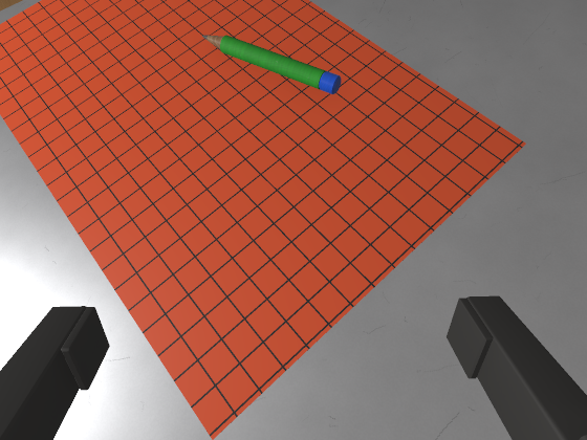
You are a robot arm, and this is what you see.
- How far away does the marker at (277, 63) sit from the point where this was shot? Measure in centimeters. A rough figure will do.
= 22
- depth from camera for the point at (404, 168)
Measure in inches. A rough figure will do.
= 8
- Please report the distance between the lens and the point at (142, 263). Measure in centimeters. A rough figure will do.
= 18
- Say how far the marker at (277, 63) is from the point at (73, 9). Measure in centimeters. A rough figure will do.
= 18
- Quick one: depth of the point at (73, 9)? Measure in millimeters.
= 270
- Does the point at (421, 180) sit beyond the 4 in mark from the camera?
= Yes.
